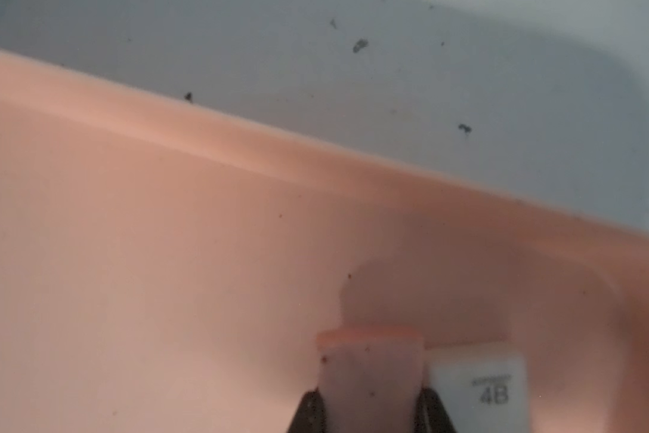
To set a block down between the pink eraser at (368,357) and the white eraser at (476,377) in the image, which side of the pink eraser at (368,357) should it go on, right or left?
right
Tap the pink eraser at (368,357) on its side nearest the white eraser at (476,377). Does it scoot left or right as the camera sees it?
left
